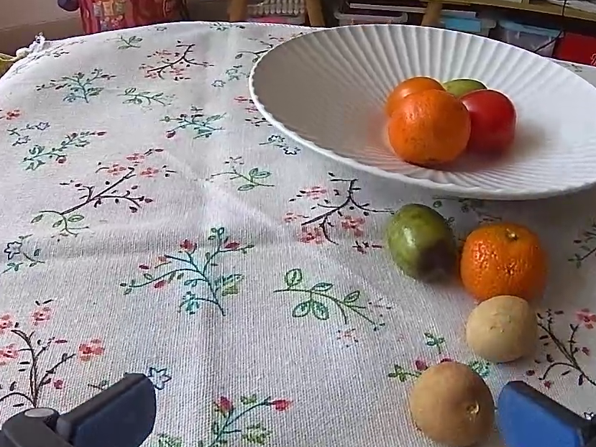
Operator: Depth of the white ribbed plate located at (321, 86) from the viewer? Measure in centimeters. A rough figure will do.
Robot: 30 centimeters.
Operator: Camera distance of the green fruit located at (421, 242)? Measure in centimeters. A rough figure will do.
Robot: 21 centimeters.
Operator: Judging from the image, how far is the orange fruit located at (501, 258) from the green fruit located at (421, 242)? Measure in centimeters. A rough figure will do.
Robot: 3 centimeters.
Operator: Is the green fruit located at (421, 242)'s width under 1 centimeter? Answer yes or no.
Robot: No.
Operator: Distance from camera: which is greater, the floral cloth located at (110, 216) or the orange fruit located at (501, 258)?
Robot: The floral cloth.
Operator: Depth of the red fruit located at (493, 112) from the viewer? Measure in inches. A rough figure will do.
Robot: 11 inches.
